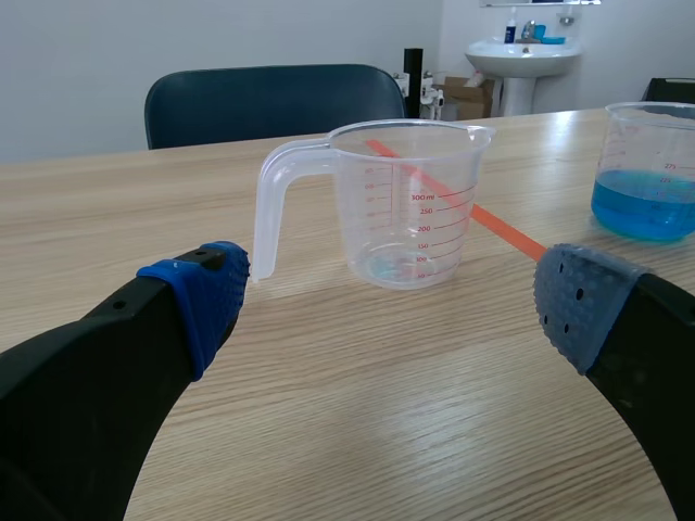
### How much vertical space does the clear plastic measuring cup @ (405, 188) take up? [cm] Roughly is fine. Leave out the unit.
9

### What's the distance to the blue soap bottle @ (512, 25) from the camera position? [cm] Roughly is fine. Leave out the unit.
208

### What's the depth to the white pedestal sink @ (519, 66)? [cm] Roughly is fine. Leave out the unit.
206

